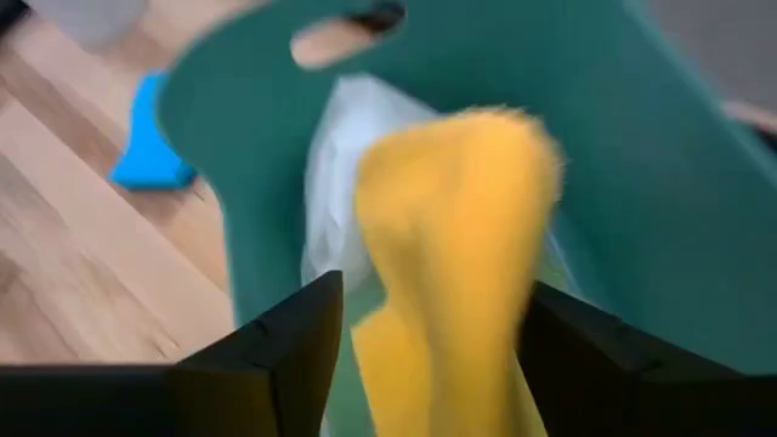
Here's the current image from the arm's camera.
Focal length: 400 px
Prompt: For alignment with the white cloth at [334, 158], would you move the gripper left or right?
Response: Left.

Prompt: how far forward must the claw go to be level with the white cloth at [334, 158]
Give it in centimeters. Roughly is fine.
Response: 9 centimeters.

